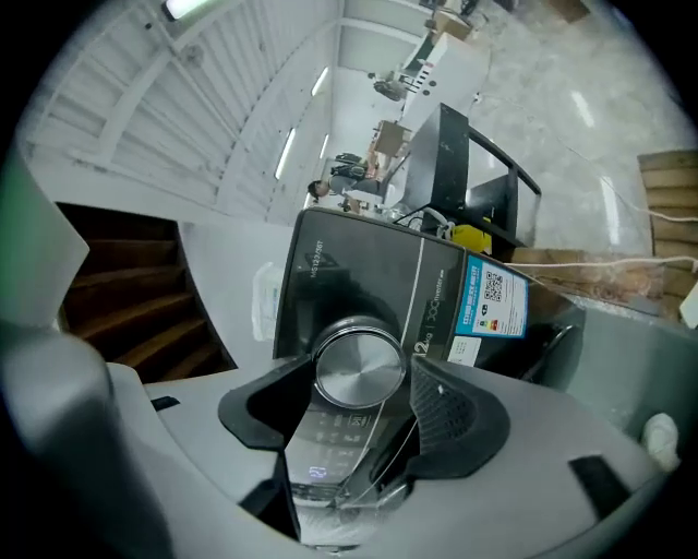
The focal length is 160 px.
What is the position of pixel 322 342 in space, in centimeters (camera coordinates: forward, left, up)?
(10.7, 2.3, -4.3)

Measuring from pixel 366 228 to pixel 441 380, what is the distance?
10.1cm

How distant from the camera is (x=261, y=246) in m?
1.572

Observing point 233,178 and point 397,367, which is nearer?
point 397,367

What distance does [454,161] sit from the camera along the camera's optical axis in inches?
19.01

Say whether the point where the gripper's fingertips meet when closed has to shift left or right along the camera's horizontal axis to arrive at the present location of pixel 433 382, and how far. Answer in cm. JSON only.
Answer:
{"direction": "right", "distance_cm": 4.3}

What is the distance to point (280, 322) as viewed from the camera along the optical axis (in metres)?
0.110

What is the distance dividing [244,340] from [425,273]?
1854mm

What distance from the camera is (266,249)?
1586 millimetres

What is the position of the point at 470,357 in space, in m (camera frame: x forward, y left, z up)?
(0.127, -0.107, -0.074)

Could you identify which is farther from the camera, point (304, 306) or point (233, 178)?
point (233, 178)

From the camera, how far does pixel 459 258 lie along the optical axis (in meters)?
0.122

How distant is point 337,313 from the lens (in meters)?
0.113

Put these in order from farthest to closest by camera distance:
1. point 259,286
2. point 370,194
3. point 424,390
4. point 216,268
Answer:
1. point 216,268
2. point 370,194
3. point 259,286
4. point 424,390

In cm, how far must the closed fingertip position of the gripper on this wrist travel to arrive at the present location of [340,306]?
3.5

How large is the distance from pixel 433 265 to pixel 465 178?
2.080 ft

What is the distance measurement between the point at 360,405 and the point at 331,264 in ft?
0.325

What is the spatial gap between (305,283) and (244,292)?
5.502 ft

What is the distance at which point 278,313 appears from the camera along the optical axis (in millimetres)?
111

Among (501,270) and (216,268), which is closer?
(501,270)

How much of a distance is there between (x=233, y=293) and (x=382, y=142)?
4478 millimetres

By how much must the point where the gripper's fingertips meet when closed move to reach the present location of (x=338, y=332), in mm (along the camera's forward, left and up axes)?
(4, 5, 16)

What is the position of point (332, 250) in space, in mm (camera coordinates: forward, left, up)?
(112, 16, 19)

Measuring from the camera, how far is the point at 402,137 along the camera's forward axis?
10.542ft

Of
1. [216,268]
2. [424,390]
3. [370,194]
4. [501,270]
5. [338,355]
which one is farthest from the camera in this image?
[216,268]

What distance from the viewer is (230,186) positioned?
74.34 inches

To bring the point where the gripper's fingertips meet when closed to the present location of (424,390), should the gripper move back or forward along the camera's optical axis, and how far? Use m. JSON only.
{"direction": "back", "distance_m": 0.034}
